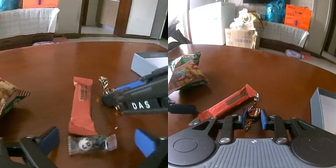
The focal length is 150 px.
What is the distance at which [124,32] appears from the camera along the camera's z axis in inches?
107.61

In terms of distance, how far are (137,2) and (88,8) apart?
133.6cm

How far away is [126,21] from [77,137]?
2.895m

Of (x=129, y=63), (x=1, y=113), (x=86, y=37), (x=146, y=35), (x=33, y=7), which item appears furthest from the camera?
(x=146, y=35)

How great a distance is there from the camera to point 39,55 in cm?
36.3

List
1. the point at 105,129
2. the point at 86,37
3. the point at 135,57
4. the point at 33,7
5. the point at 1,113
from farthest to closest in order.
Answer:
the point at 86,37, the point at 33,7, the point at 135,57, the point at 105,129, the point at 1,113

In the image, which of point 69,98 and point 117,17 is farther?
point 117,17

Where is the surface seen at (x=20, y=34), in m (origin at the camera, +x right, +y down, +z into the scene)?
(-0.750, -0.587, 1.517)

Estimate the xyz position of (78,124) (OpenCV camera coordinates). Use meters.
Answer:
(-0.007, 0.048, 0.168)

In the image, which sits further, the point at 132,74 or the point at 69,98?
the point at 132,74

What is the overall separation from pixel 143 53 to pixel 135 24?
2849mm

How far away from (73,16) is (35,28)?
0.768 meters

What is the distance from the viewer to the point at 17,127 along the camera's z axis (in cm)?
16.8

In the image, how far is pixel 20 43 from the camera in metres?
1.581

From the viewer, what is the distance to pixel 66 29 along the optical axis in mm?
2163

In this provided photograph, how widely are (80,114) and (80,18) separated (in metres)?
2.261

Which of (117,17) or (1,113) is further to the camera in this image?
(117,17)

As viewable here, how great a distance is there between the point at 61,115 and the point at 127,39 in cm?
281.9

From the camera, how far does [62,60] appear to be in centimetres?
34.9

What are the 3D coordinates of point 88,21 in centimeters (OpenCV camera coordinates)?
(9.2, -163.5, 354.8)

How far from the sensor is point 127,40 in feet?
8.428

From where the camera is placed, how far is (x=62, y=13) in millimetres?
2001

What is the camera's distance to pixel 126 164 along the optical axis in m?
0.138
